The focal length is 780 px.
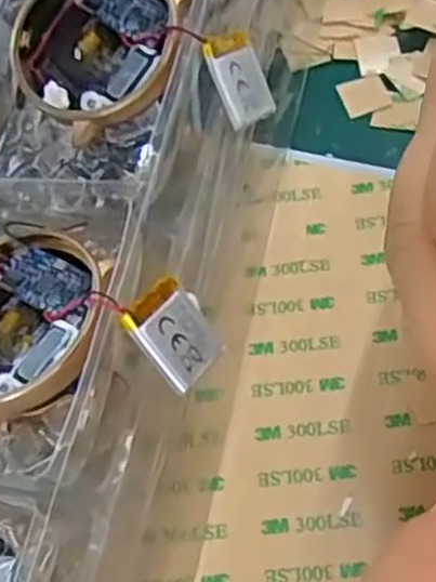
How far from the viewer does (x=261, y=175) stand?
0.256 m

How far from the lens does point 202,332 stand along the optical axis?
178 millimetres

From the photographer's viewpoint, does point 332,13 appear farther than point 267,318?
Yes

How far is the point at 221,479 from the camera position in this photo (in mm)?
209

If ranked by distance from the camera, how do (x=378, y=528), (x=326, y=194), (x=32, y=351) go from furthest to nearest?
(x=326, y=194), (x=378, y=528), (x=32, y=351)

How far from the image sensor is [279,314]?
9.11 inches

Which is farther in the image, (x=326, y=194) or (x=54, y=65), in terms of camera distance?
(x=326, y=194)

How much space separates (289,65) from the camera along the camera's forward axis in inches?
10.98

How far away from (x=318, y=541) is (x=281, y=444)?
0.029 meters

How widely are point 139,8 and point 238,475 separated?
124 mm

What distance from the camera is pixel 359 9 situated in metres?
0.284

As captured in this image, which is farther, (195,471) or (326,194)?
(326,194)

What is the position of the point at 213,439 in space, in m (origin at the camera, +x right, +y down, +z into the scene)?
(-0.001, 0.041, 0.215)

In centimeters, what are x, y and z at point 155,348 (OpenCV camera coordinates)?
(-1.3, 1.3, 16.8)

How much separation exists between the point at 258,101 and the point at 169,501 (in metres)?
0.108

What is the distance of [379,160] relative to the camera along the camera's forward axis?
0.253 meters

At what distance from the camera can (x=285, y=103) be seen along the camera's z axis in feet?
0.892

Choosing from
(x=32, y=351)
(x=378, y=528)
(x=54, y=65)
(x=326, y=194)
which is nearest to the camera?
(x=32, y=351)

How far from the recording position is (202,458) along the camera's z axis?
213 mm

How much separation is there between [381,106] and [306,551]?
0.149 meters

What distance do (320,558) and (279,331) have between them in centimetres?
6.7

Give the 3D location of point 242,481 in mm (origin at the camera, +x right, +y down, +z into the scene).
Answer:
(7, 52, 208)
